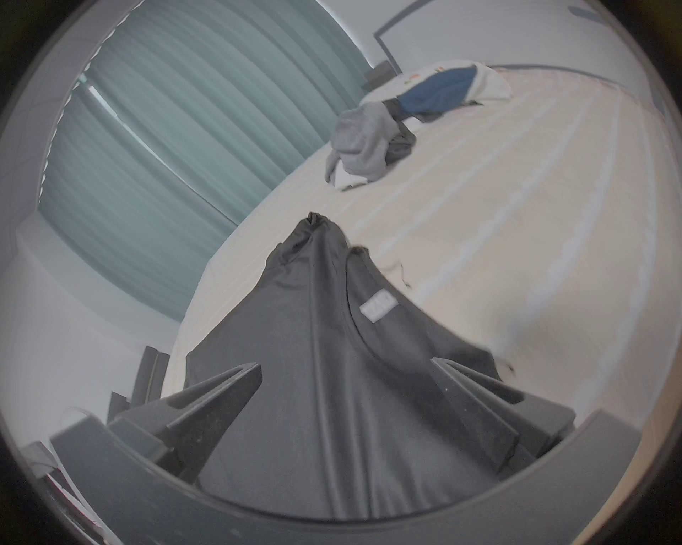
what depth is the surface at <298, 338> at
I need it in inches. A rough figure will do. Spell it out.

Eight inches.

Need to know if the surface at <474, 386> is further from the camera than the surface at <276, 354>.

No.

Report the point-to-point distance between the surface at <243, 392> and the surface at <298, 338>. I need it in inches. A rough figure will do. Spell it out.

Six inches.

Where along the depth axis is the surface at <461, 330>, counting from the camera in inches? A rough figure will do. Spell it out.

Five inches.

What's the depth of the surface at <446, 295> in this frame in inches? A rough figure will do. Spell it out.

Six inches.

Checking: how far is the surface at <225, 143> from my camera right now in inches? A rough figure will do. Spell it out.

Forty-one inches.

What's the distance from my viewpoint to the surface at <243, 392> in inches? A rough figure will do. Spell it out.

Three inches.

